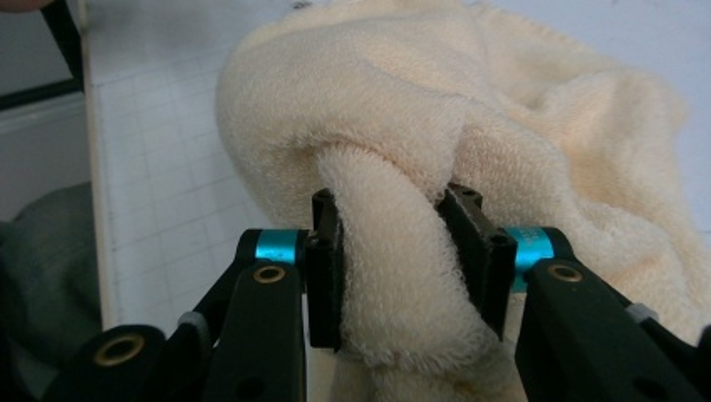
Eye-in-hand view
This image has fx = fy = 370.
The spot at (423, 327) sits 3.1 inches from the camera.
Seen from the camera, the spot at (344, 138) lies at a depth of 3.9 inches.
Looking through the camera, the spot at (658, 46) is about 10.4 inches away.
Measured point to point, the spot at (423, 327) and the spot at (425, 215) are 1.1 inches apart.
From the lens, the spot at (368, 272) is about 3.3 inches away.
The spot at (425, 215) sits 3.6 inches from the camera.
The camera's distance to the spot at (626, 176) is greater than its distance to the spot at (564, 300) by 3.9 inches.
